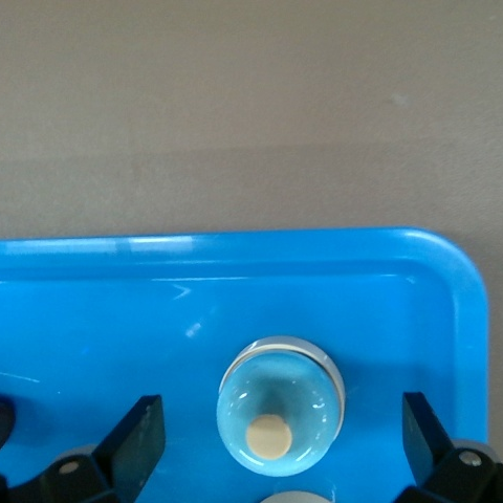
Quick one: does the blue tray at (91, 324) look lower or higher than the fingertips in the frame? higher
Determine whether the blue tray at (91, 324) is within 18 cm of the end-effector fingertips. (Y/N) Y
